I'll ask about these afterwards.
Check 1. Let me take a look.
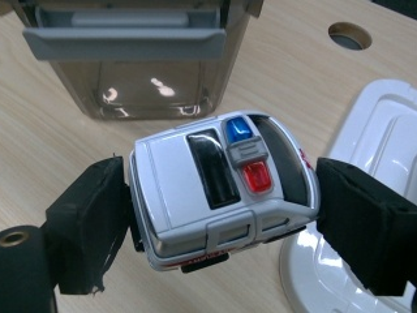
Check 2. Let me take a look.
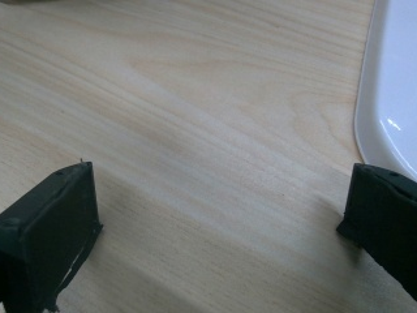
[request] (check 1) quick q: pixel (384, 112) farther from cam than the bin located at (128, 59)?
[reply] yep
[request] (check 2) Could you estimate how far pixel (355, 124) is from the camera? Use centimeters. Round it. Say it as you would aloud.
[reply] twelve centimetres
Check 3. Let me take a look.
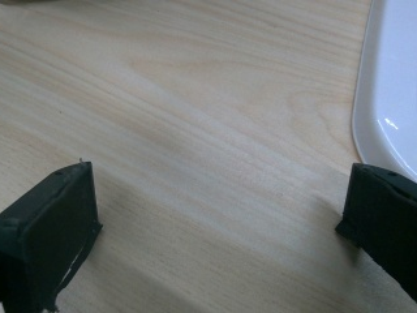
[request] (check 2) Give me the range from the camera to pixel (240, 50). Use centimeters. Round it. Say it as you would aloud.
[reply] fourteen centimetres
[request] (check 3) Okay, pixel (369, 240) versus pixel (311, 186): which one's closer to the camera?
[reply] pixel (369, 240)
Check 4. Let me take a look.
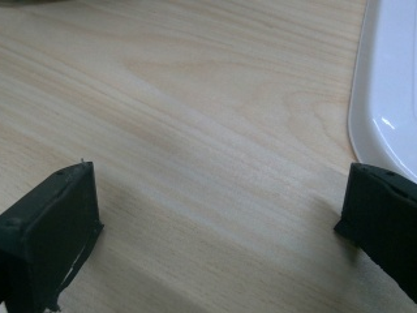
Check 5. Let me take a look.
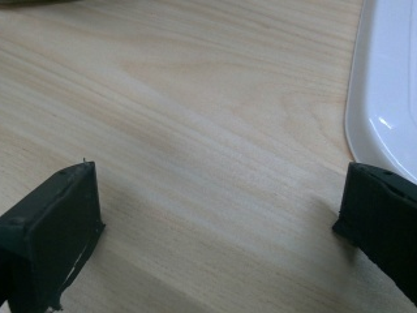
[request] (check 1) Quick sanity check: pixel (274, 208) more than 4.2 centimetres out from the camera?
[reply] yep
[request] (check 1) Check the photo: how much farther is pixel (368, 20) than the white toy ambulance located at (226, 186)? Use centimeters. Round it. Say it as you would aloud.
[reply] twenty-eight centimetres
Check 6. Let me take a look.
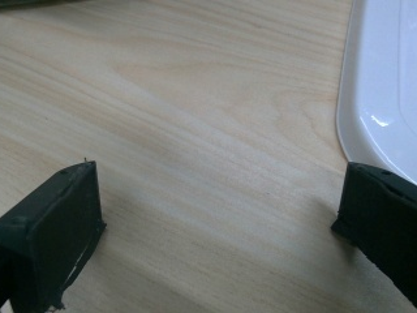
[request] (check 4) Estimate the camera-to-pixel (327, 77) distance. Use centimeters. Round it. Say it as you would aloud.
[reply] thirteen centimetres
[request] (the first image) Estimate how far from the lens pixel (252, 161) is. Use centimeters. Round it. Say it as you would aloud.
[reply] seven centimetres
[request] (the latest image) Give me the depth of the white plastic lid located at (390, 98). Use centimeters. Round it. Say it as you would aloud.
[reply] eleven centimetres
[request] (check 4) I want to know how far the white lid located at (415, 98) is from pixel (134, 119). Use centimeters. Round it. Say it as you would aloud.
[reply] eleven centimetres
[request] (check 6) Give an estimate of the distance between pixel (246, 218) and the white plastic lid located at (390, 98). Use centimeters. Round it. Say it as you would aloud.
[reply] seven centimetres
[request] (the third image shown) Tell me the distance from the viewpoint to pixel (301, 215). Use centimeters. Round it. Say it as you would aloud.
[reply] ten centimetres
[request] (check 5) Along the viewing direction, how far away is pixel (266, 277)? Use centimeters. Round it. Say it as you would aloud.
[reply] nine centimetres
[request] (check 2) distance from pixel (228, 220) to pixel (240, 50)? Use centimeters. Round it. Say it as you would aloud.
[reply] nine centimetres
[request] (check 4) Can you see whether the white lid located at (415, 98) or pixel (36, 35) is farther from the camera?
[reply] pixel (36, 35)
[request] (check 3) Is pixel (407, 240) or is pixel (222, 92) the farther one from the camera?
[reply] pixel (222, 92)
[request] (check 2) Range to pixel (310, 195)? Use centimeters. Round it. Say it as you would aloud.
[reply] eleven centimetres
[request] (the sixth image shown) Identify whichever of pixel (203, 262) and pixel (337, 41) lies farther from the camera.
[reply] pixel (337, 41)
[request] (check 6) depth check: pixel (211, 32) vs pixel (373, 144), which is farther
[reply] pixel (211, 32)
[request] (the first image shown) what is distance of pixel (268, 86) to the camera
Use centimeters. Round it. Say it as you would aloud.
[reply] twenty-eight centimetres
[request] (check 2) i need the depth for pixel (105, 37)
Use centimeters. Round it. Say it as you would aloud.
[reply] fourteen centimetres
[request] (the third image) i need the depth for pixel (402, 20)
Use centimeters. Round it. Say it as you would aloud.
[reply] fourteen centimetres
